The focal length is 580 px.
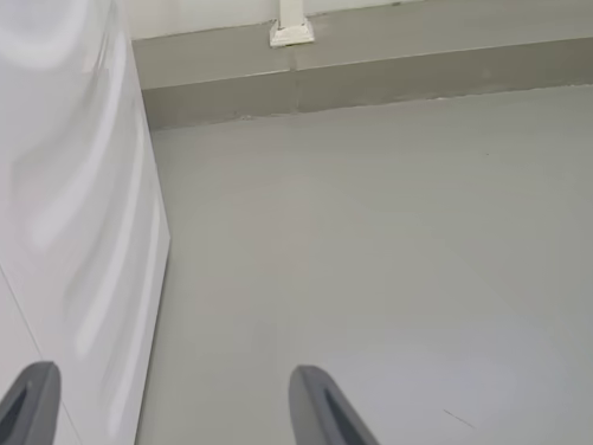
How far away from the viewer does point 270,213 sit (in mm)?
717

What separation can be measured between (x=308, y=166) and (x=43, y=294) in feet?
1.742

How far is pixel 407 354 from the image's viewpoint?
1.779ft

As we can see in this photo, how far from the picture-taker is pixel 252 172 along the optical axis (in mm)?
789

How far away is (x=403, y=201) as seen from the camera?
723mm

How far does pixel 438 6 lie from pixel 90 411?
0.894m

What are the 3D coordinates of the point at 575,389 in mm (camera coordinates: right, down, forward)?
(220, 136, 509)

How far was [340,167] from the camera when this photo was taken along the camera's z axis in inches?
31.00

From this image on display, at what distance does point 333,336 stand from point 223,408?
12.8 cm

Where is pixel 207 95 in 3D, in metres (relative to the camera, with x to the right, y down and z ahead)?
(-0.131, -0.190, 0.876)

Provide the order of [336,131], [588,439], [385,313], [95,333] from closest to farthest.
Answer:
[95,333] → [588,439] → [385,313] → [336,131]

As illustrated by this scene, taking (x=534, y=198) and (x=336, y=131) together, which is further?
(x=336, y=131)

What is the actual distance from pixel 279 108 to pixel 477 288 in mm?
427

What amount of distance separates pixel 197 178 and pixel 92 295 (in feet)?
1.374

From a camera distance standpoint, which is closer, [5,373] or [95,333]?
[5,373]

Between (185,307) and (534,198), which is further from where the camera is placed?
(534,198)

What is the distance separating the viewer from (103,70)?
0.448m

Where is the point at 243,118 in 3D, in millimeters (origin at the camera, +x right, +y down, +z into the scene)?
(-81, -157, 904)

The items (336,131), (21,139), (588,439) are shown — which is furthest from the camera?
(336,131)

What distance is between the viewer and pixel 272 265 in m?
0.644

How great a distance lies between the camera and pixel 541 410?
0.494 metres

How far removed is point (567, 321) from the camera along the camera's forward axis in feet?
1.862

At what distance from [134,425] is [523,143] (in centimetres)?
59.2
